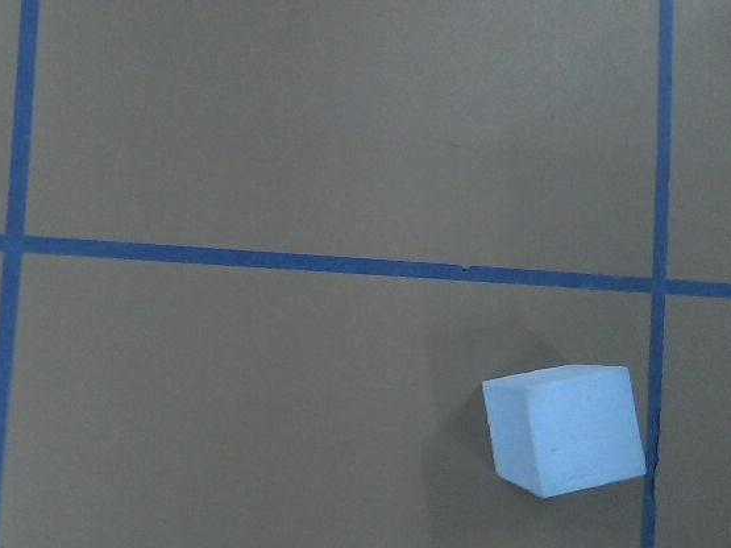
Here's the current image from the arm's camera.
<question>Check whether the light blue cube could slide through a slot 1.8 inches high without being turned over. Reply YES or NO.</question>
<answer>NO</answer>
